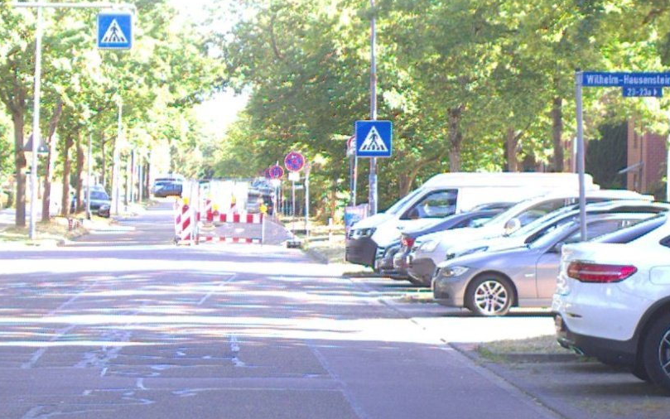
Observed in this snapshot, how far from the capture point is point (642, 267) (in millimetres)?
23359

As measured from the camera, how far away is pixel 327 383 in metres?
23.7

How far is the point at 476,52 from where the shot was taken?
68.2 meters

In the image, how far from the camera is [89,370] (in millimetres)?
24950

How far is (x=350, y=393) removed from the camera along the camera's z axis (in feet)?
72.8

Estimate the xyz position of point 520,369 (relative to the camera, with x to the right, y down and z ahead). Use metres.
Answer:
(1.76, 1.51, 26.92)

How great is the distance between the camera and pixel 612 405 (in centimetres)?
2194

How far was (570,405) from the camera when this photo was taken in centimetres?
2270

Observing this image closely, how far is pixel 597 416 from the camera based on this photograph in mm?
21255

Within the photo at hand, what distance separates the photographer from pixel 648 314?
915 inches
